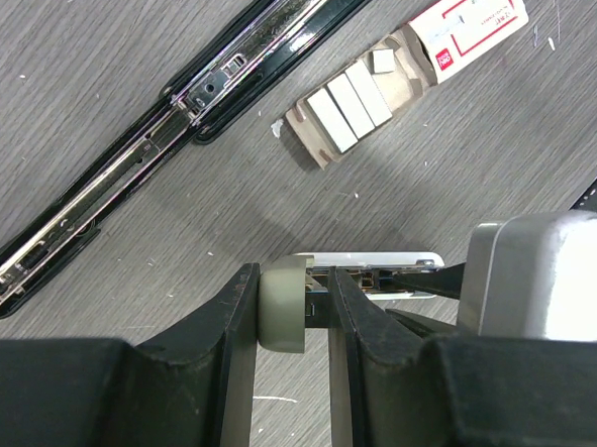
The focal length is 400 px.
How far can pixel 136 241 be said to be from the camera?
0.224m

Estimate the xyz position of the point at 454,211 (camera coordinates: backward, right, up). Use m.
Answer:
(-0.261, 0.103, 0.008)

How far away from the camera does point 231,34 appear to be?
0.630 feet

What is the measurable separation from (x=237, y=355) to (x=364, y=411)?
0.032 metres

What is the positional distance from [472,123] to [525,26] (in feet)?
0.219

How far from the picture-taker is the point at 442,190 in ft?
0.842

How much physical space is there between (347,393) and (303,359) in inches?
7.68

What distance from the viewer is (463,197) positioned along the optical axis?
26.1 cm

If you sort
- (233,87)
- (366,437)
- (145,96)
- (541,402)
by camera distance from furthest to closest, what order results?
(145,96) → (233,87) → (366,437) → (541,402)

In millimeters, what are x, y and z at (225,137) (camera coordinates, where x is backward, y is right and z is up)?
(-223, -41, 48)

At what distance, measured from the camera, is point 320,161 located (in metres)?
0.232

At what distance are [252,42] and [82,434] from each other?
0.192 meters

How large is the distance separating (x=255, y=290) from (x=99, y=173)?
11.8 centimetres

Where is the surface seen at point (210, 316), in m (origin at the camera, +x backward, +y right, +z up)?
(-0.093, -0.021, -0.022)

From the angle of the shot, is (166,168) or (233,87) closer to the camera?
(233,87)

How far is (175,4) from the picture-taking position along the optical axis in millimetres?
204

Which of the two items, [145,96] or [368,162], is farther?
[368,162]

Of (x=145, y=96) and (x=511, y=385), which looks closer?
(x=511, y=385)

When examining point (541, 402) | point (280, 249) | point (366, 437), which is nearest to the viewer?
point (541, 402)

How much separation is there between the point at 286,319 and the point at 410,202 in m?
0.155

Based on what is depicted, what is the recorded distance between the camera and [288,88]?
22.5cm

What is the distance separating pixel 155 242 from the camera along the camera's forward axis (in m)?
0.226

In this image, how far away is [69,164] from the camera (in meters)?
0.209
